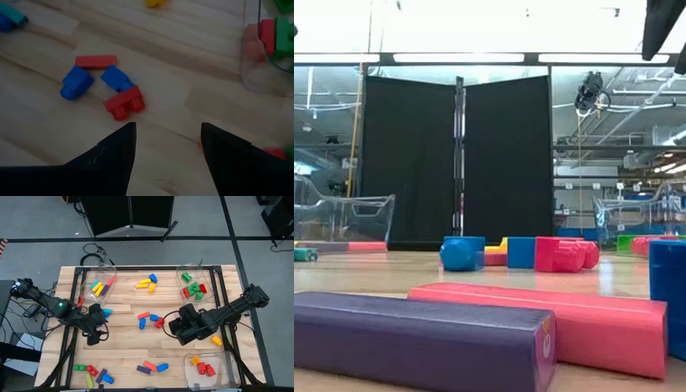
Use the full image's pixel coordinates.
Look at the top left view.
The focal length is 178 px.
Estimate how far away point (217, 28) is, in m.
0.34
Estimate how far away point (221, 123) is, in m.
0.30
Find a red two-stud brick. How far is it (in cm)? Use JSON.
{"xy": [123, 102], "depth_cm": 28.8}
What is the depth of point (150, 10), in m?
0.36
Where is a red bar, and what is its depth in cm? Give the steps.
Location: (95, 61)
Edges: (74, 62), (116, 62)
Size in the image = 116 - 74 = 42 px
Real size ≈ 8.0 cm
Depth = focal length · real size / size in the image = 178 · 8.0 / 42 = 33.9 cm
